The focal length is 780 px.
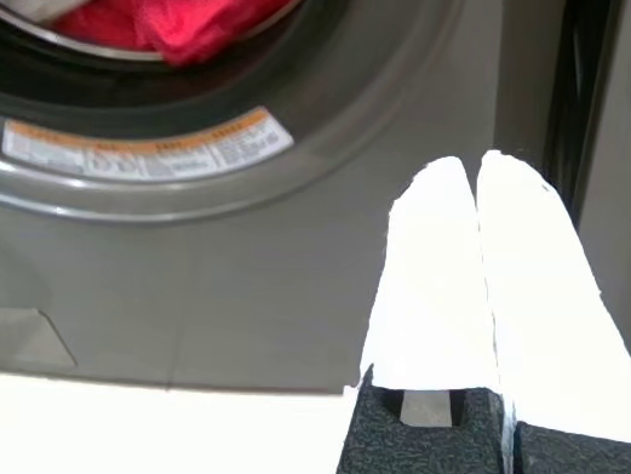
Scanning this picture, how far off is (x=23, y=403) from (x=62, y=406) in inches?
1.74

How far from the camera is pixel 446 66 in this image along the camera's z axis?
50.2 centimetres

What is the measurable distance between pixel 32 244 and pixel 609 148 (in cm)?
48.4

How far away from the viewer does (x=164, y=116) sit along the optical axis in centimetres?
61.4

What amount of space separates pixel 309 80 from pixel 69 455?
0.50 metres

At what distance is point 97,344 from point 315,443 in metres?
0.24

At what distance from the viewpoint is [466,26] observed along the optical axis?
1.560 ft

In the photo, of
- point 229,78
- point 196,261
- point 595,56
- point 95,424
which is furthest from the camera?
point 95,424

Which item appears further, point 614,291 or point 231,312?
point 231,312

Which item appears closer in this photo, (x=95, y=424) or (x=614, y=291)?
(x=614, y=291)

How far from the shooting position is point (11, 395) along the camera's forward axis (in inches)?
35.19

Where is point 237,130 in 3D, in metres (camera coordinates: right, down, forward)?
(-0.060, -0.082, 0.611)

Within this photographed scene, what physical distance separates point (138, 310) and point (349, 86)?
0.33m

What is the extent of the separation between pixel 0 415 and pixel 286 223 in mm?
439

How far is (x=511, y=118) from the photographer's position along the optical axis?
0.53 metres

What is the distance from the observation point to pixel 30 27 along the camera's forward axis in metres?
0.69

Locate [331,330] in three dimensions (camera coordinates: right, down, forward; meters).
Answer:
(0.014, 0.087, 0.749)

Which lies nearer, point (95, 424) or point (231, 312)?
point (231, 312)

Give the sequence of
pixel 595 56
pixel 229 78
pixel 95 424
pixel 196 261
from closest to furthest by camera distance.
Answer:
pixel 595 56, pixel 229 78, pixel 196 261, pixel 95 424

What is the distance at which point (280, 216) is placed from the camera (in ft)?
2.07

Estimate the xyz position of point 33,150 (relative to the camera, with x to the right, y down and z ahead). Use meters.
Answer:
(-0.225, -0.069, 0.657)

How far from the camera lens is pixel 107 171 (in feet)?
2.15

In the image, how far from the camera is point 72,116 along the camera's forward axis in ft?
2.07
